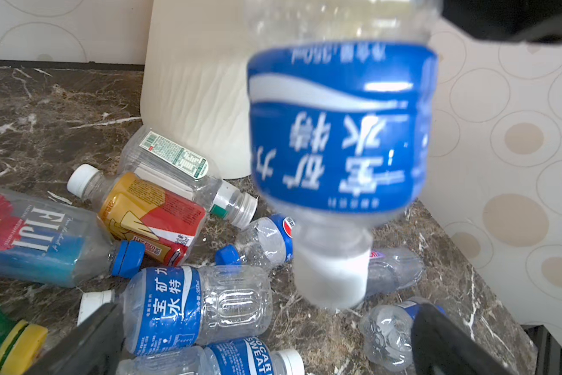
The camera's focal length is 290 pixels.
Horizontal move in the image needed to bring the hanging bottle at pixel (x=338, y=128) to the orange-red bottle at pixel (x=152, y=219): left.
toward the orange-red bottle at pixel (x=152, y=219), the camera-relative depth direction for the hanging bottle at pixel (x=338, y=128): farther
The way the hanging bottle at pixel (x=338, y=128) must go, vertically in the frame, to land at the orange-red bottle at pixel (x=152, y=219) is down.
